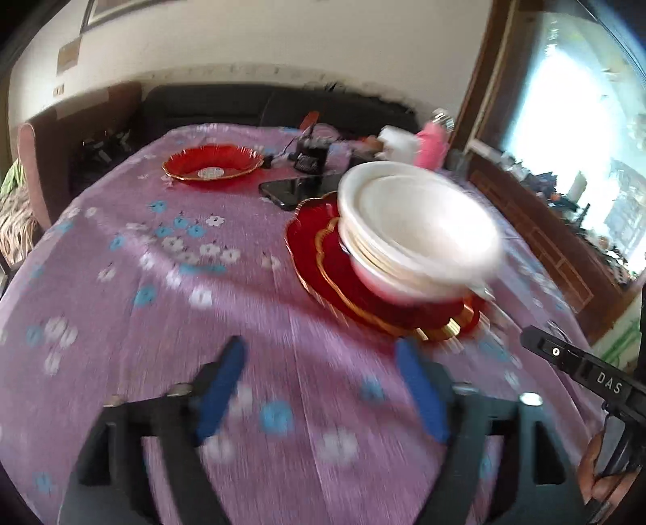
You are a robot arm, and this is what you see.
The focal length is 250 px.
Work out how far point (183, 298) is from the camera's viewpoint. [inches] 7.1 inches.
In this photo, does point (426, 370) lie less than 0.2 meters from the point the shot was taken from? Yep.
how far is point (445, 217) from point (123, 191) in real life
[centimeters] 41.7 centimeters.
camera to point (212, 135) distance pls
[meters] 0.495 meters.
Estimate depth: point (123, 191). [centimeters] 26.2 centimeters.
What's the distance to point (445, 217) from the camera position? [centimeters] 21.9 centimeters.
